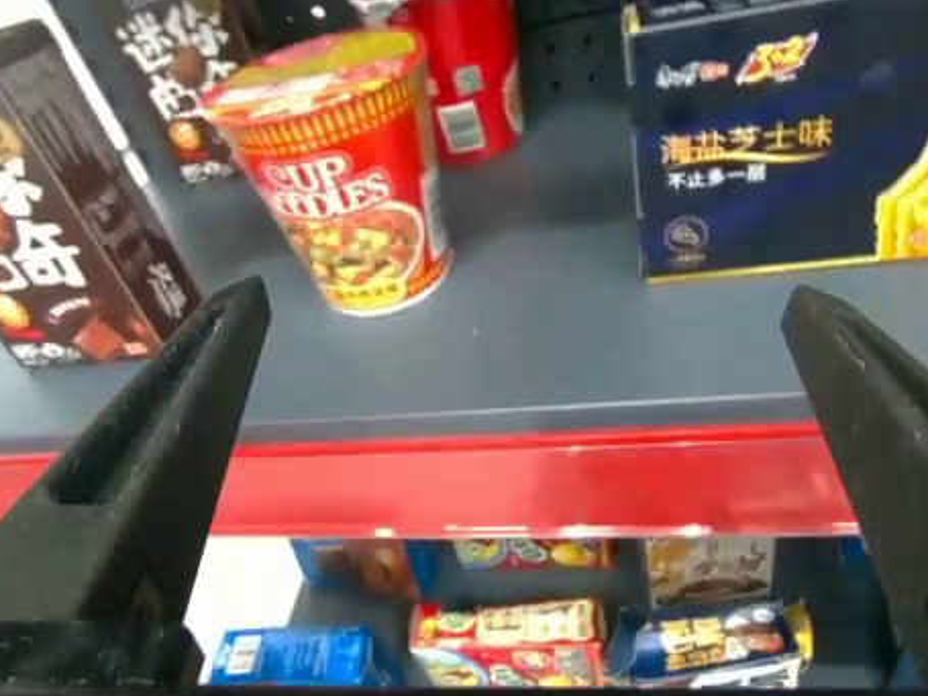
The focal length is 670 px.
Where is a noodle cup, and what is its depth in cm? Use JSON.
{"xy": [339, 162], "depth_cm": 25.8}
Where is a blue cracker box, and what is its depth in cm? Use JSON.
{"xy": [882, 141], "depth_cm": 23.7}
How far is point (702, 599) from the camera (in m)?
0.59
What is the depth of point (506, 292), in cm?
30.8
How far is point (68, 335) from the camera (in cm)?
32.3
